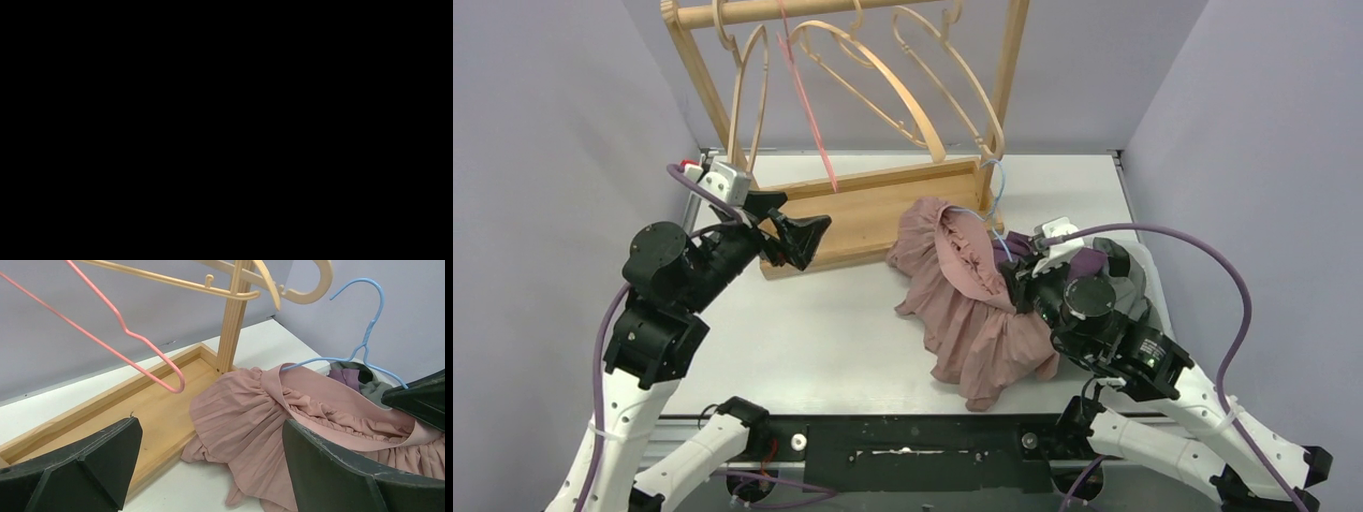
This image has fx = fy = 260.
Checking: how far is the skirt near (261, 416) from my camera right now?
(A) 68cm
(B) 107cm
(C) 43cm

(C)

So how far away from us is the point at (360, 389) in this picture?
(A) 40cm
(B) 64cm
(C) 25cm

(B)

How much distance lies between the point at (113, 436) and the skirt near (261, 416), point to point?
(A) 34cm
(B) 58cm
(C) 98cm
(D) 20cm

(A)

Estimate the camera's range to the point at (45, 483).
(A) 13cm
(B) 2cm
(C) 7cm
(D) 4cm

(C)

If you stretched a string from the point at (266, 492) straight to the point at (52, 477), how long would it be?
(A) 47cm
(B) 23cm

(A)

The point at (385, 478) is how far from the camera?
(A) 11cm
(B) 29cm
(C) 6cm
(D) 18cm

(C)

